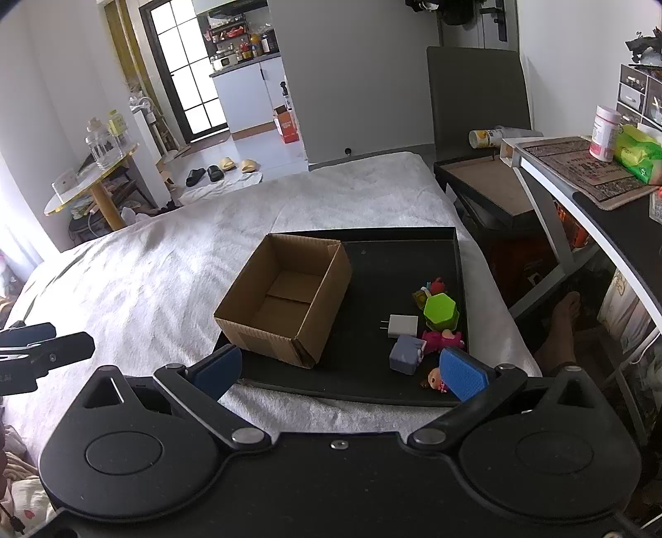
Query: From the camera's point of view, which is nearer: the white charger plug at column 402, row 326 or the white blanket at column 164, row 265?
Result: the white charger plug
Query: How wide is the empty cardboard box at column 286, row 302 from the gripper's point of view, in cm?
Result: 17.2 cm
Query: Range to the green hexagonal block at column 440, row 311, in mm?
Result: 424 mm
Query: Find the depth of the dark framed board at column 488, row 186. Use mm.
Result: 726 mm
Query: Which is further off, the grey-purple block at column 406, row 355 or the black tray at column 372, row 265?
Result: the black tray
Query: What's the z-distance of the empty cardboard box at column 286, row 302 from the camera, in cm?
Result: 53.7 cm
